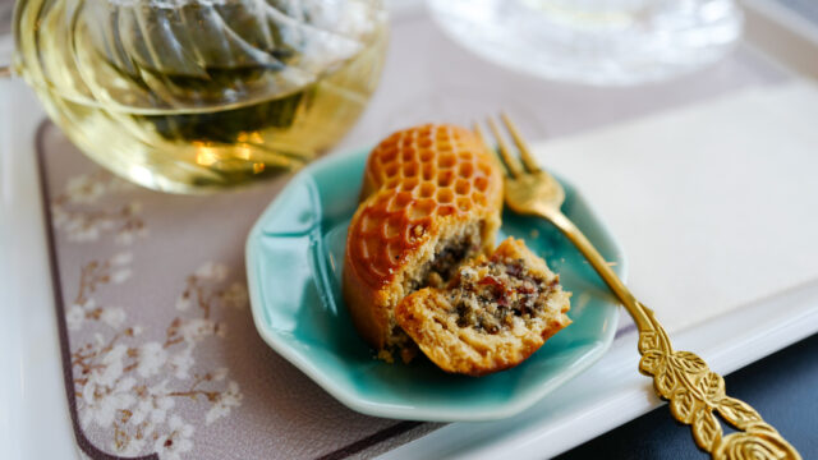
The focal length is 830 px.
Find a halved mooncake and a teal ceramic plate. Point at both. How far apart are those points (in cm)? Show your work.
Halved mooncake: pixel (416, 224), depth ≈ 21.9 cm
Teal ceramic plate: pixel (352, 363), depth ≈ 21.0 cm
Difference across the image ≈ 3.9 cm
Depth difference = 21.9 − 21.0 = 0.9 cm
Straight-line distance = √(difference across the image² + depth difference²) = √(3.9² + 0.9²) = 4.0 cm
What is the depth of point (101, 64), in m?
0.241
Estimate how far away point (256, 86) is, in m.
0.243
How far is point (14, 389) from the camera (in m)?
0.218
